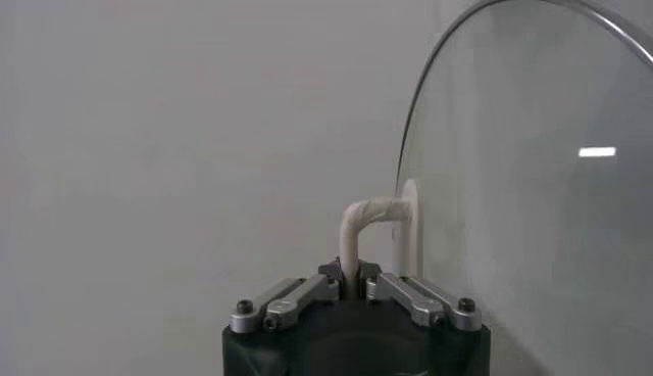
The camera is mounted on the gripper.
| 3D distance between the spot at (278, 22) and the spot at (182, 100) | 20.1 centimeters |
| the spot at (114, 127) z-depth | 55.1 centimeters |
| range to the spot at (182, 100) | 54.9 centimeters |
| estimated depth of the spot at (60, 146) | 55.1 centimeters |
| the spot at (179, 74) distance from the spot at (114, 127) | 13.9 centimeters |
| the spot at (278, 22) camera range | 54.2 centimeters |
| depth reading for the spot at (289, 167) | 56.1 centimeters |
